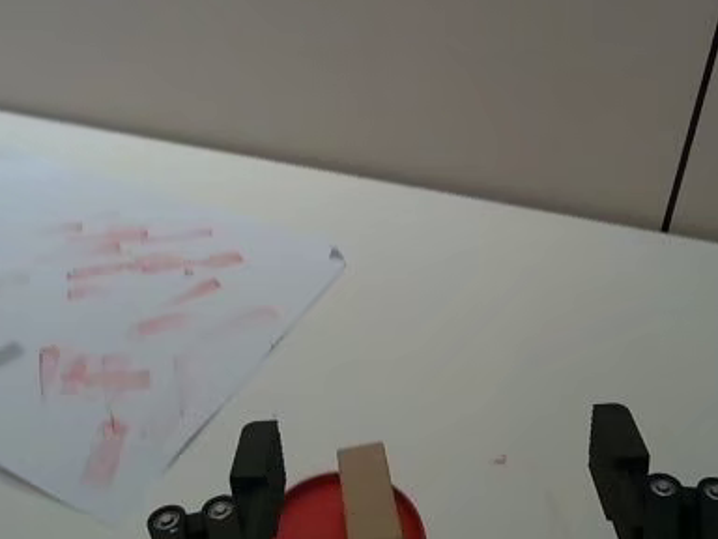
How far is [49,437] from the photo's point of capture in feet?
1.119

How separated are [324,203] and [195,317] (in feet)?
0.453

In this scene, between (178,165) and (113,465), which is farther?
(178,165)

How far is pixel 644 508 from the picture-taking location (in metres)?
0.149

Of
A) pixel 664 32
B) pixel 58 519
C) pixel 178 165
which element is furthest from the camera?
pixel 178 165

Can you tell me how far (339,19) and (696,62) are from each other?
0.233 metres

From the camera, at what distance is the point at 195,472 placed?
325 mm

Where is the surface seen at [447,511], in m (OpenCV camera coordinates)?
(0.038, 0.101, 0.308)

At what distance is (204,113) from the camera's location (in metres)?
0.559

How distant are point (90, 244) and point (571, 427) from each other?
0.985 feet

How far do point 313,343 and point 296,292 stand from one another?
4.4 cm

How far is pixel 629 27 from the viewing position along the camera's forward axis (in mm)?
439

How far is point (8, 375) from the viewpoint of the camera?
1.217 ft

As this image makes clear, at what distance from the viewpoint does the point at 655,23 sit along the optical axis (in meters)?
0.433

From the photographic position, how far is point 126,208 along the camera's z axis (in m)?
0.492

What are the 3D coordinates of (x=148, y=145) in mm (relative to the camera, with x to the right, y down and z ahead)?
(-159, -95, 571)

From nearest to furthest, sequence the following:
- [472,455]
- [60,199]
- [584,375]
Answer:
[472,455]
[584,375]
[60,199]

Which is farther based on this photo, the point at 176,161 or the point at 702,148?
the point at 176,161

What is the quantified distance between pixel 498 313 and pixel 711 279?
14.7 cm

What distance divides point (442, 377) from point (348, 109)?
0.757ft

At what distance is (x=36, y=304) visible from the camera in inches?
16.25

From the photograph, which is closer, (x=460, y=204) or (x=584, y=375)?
(x=584, y=375)

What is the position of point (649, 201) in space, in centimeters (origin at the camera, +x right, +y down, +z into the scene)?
(20.1, -4.7, 49.2)
